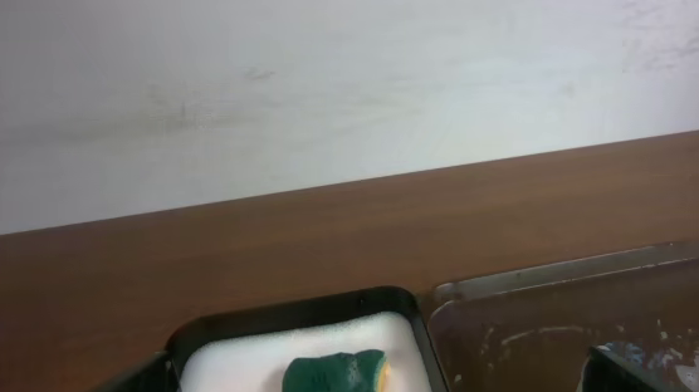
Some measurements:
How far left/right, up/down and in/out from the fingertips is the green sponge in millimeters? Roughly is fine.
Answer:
29 to the left, 130 down, 118 forward
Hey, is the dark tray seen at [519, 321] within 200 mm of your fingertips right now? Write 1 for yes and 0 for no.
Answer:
0
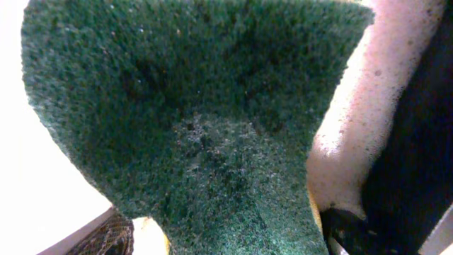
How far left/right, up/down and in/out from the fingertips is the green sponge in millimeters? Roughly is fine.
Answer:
0 to the left, 60 up, 2 back
